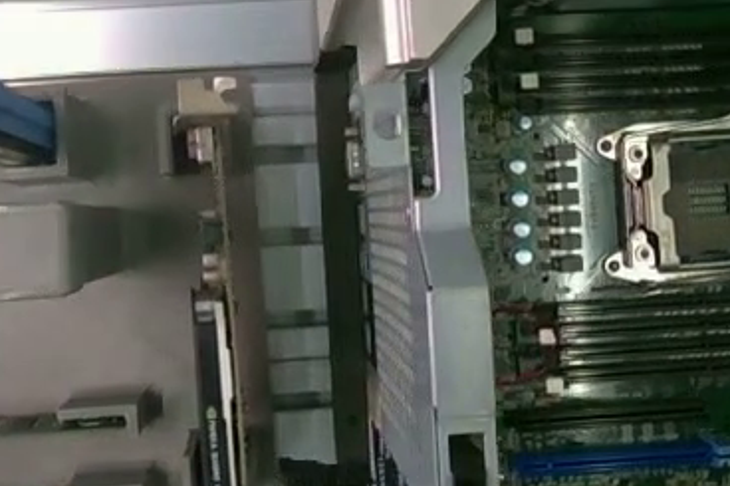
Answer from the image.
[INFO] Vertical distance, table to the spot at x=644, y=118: 0.8in
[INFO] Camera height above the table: 14.9in
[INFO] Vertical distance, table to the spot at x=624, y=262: 0.8in
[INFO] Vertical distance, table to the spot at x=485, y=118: 0.8in
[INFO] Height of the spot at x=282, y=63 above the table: 0.0in
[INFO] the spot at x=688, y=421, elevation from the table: 0.8in
